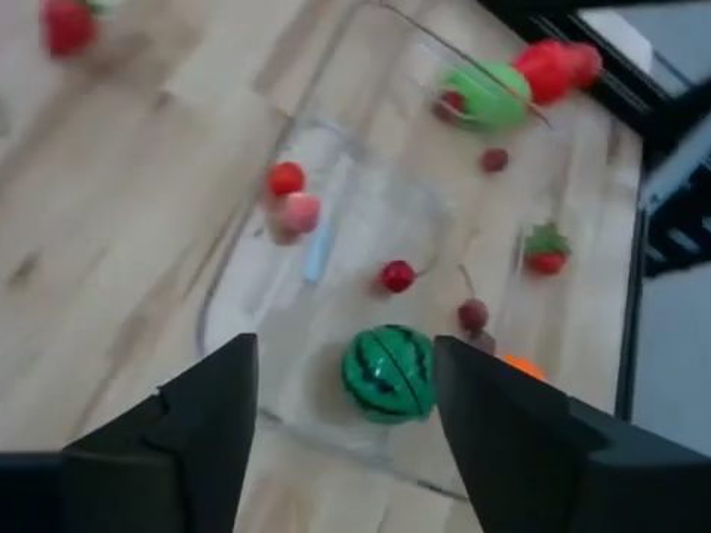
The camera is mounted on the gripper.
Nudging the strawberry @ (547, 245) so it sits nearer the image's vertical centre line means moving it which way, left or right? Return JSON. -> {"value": "left"}
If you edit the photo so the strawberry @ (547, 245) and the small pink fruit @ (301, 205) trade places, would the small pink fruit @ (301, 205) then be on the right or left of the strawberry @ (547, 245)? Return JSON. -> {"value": "right"}
